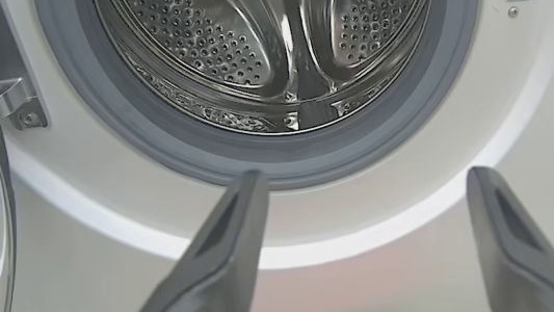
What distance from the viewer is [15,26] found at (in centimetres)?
32.5

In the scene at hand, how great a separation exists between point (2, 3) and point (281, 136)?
0.21m

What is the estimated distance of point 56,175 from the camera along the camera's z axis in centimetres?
38.6

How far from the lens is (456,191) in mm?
399

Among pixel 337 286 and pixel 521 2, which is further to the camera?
pixel 337 286

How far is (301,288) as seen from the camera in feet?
1.45

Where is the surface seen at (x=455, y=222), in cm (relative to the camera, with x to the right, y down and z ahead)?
(14.5, 5.5, 40.7)

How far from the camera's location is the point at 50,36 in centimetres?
33.1

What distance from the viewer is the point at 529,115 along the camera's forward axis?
1.161 feet

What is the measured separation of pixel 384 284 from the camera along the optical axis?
441 millimetres

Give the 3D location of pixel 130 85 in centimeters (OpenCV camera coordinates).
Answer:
(-10.4, -5.1, 38.5)

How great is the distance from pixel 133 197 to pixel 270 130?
11.4cm

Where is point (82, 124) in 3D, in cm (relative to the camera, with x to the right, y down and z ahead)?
(-12.8, -2.2, 36.5)

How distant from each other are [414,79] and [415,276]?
0.581ft

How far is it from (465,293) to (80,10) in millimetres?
384

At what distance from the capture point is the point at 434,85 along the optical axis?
0.35 m

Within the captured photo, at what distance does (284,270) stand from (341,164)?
105mm

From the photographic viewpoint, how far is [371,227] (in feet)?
1.40

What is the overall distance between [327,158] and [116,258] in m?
0.17
